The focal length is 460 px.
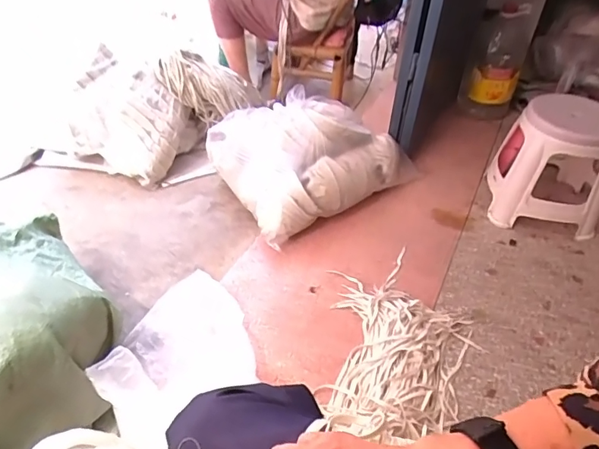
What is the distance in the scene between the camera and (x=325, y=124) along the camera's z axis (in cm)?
135.2

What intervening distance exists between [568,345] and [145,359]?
3.065ft

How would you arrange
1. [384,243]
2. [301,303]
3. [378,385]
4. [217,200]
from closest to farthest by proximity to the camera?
[378,385] → [301,303] → [384,243] → [217,200]

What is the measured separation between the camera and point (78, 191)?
1.453 m

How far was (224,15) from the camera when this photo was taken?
1.795 m

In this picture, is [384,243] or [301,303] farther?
[384,243]

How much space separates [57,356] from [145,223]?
66.1 centimetres

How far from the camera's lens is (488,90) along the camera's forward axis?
173.7 centimetres

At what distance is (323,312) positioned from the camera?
3.591ft

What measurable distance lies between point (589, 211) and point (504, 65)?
68.5 cm

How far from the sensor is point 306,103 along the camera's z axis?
4.856 feet

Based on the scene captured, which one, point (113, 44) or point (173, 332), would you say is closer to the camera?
point (173, 332)

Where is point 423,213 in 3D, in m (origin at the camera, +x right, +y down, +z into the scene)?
(0.366, -0.032, 1.364)

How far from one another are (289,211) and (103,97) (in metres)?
0.742

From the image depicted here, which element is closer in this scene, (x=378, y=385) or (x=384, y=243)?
(x=378, y=385)

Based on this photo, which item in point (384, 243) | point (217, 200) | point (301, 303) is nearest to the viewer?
point (301, 303)

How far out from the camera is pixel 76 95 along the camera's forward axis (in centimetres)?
145.1

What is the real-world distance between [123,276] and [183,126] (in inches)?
24.24

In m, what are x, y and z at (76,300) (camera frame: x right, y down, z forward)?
(-0.377, 0.128, 0.780)

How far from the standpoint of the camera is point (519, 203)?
1295mm

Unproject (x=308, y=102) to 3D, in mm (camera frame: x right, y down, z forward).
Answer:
(28, -392, 1483)

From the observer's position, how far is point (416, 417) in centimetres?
85.9

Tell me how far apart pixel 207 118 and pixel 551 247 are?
1160 millimetres
